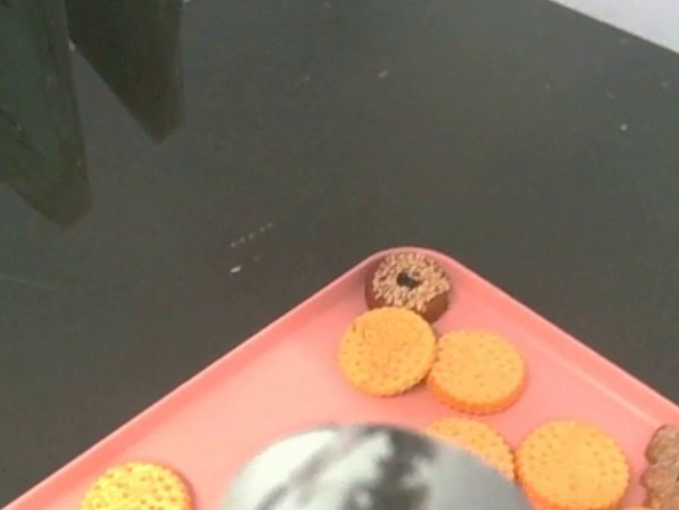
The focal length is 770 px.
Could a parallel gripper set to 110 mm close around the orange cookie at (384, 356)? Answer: yes
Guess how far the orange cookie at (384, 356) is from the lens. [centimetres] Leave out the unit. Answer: 37.0
